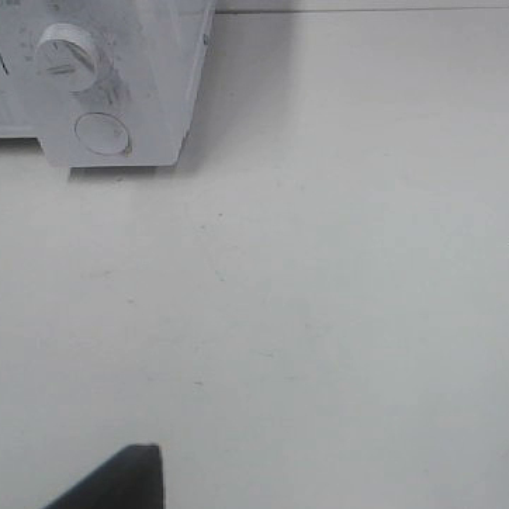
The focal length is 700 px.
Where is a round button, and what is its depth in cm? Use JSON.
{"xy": [100, 132], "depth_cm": 48.9}
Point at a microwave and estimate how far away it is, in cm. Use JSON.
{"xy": [90, 78], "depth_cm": 43.7}
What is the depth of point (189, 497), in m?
0.368
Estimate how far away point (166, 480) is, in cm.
37.3
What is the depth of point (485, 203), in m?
0.511
